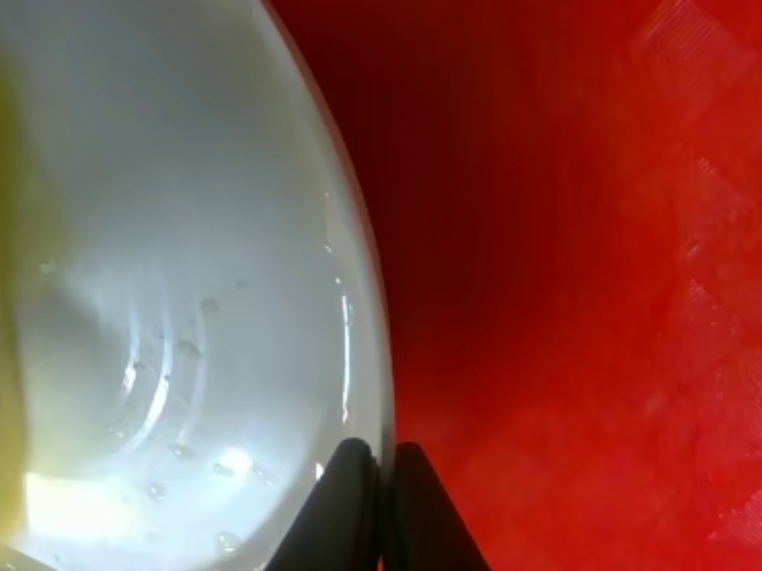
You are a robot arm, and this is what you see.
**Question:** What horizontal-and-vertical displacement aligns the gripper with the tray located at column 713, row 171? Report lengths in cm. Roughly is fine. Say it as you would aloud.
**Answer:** right: four centimetres, up: four centimetres

